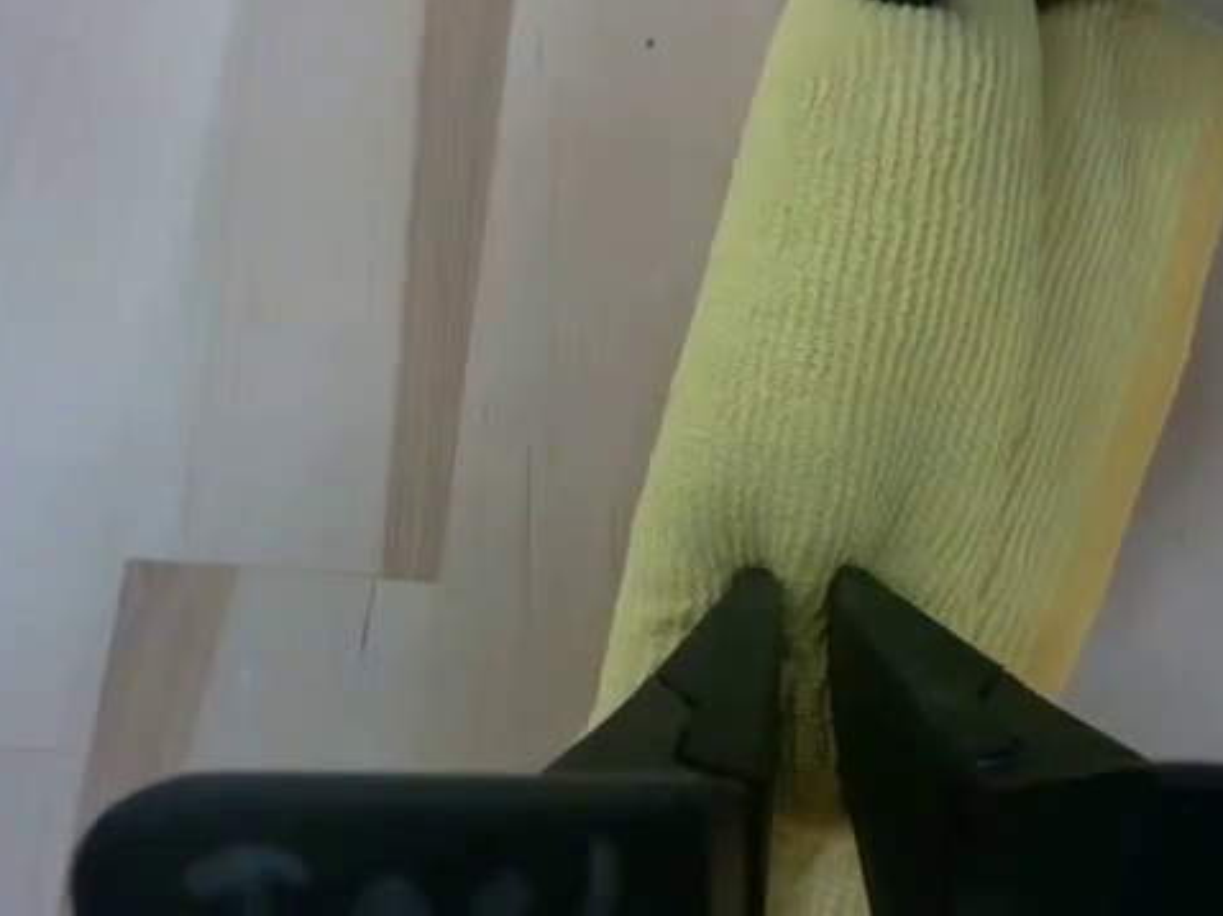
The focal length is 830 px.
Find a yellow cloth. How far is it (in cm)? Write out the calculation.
Location: (924, 387)
Edge pixels: (678, 374), (1131, 504)
Size in the image = sqrt((1131 - 678)^2 + (504 - 374)^2) = 471 px
Actual size: about 6.5 cm
Depth = focal length * actual size / size in the image = 830 * 6.5 / 471 = 11.5 cm
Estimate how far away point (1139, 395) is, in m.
0.116
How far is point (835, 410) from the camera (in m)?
0.108
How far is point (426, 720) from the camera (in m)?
0.114
